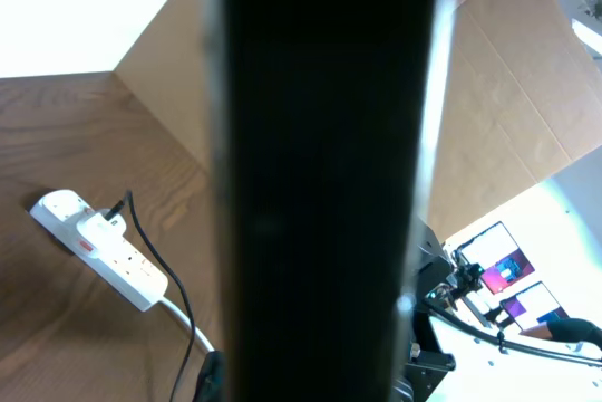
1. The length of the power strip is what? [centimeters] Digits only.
20.3
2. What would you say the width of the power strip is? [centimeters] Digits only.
7.2
